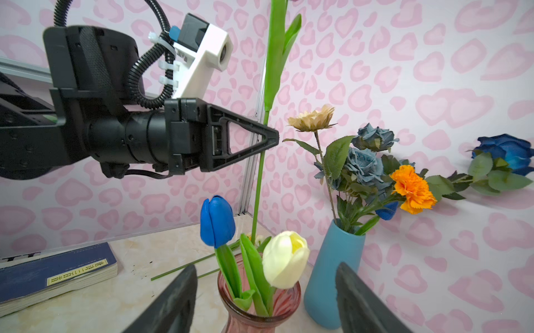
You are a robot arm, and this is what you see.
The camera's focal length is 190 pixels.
Were this image turned on its side counterclockwise, would the blue vase near (342, 247) be shown above or below the blue tulip near (217, 223)?
Options: below | above
Answer:
above
If the next step is backing off from the blue vase near (342, 247), which way, left or right in the camera image, should the gripper head?
Options: left | right
Answer:
left
For a time-of-flight sensor at the lens, would the cream-white tulip near (286, 252) or the blue vase near (342, 247) return its echo earlier? Answer the blue vase near (342, 247) or the cream-white tulip near (286, 252).
Options: the blue vase | the cream-white tulip
Answer:
the cream-white tulip
Would a student be correct in claiming the camera is closer to the blue vase near (342, 247) than to the blue tulip near (217, 223)?
Options: yes | no
Answer:
no
